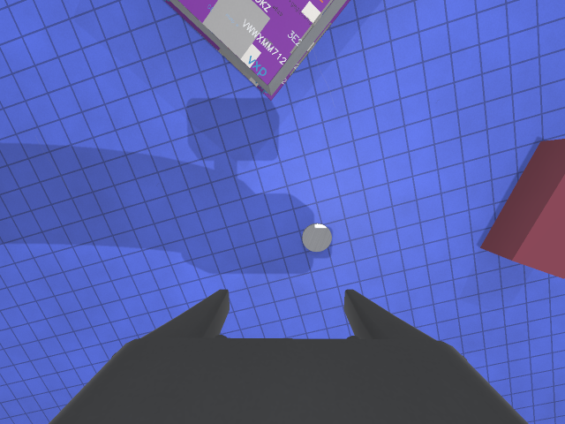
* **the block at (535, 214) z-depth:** 0.13 m
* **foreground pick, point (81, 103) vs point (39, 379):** Point (81, 103)
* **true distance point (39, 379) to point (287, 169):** 0.28 m
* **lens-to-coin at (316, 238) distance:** 0.15 m
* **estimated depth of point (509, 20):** 0.12 m
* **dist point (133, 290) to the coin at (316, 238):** 0.15 m
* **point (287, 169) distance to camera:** 0.14 m
